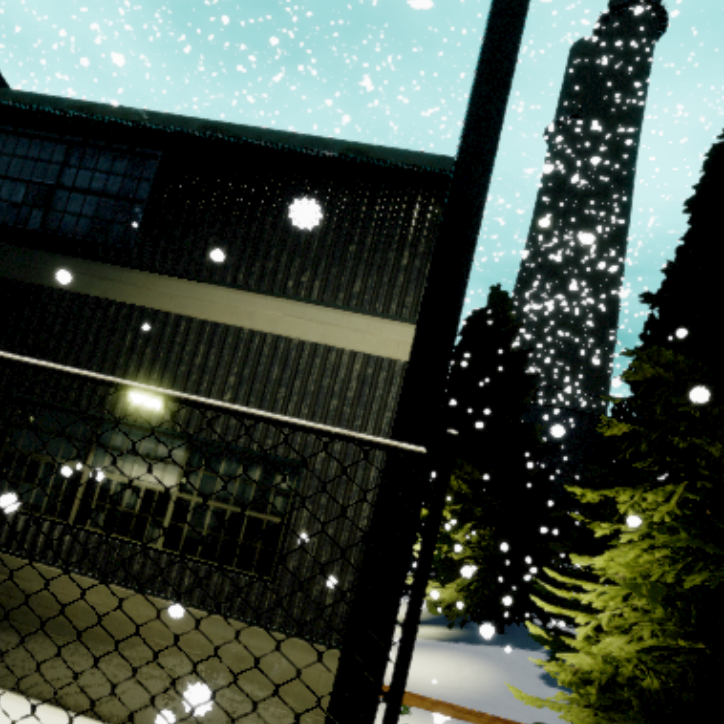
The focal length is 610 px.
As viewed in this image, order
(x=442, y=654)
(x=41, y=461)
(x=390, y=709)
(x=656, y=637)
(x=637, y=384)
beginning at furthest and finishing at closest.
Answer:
(x=442, y=654), (x=637, y=384), (x=656, y=637), (x=41, y=461), (x=390, y=709)

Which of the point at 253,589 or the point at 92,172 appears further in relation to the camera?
the point at 92,172

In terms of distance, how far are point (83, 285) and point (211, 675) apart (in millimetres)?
5244

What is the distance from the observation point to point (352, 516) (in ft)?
23.3

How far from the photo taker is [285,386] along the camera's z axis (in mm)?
7561

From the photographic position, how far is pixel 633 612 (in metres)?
8.26

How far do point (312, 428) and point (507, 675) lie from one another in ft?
51.0

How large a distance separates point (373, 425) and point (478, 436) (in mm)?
16526

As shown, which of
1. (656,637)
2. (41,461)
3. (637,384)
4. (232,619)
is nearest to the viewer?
(232,619)

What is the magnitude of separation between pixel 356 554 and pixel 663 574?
4.24 m

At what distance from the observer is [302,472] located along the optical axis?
7.30 m

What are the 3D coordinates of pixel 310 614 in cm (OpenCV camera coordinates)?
(-61, 292, 676)

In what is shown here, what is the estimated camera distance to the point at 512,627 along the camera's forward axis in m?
23.5

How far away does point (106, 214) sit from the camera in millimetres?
8367

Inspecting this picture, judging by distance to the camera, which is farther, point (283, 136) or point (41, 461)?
point (283, 136)

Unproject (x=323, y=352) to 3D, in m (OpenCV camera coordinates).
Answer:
(-0.52, -0.09, 7.71)

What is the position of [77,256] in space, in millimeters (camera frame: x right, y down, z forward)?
(-3864, -1411, 7973)

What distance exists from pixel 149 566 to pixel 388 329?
4.12m

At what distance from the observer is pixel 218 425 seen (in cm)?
739

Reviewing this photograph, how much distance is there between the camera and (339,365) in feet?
25.1

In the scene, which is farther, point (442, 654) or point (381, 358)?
point (442, 654)

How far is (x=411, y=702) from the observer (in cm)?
676

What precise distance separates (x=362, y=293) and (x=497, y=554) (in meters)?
15.9
